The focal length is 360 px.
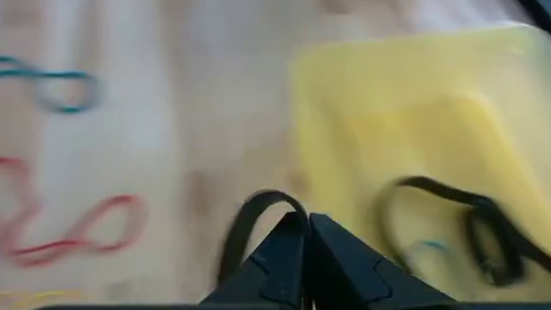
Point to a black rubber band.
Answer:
(248, 218)

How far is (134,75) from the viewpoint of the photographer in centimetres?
28.6

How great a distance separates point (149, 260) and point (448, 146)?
0.230 meters

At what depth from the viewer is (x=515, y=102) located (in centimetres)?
28.5

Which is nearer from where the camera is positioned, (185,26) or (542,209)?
(542,209)

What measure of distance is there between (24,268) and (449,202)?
27.4 cm

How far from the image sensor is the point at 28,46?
0.951 ft

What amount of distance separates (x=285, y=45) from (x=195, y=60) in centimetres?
7.8

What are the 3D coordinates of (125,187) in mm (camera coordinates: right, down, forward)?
(-98, 21, 239)

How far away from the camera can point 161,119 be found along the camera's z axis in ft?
0.879

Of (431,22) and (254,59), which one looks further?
(431,22)

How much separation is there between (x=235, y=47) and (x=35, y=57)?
0.156m

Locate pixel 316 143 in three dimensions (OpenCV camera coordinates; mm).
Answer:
(30, -8, 269)

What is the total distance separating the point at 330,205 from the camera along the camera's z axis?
0.805ft

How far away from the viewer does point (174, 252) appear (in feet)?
0.725

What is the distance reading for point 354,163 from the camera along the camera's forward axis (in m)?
0.264

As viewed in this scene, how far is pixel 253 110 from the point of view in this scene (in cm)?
28.0

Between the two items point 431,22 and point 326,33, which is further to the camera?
point 431,22
